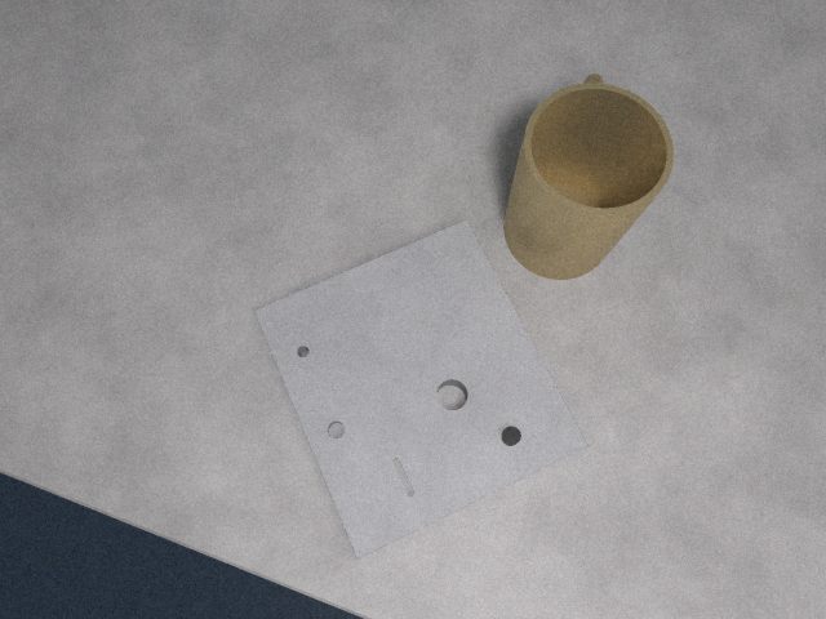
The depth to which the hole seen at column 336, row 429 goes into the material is 0.009m.
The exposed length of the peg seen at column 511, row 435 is 0.008m.
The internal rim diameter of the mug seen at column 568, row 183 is 0.078m.
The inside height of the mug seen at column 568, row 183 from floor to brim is 0.111m.
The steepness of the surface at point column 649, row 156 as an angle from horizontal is 89 deg.
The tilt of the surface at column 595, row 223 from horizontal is 89 deg.
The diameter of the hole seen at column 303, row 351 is 0.008m.
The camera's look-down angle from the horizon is 72 deg.
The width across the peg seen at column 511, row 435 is 0.012m.
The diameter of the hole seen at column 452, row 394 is 0.020m.
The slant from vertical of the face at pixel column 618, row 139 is 2 deg.
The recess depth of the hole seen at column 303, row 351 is 0.015m.
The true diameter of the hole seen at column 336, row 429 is 0.011m.
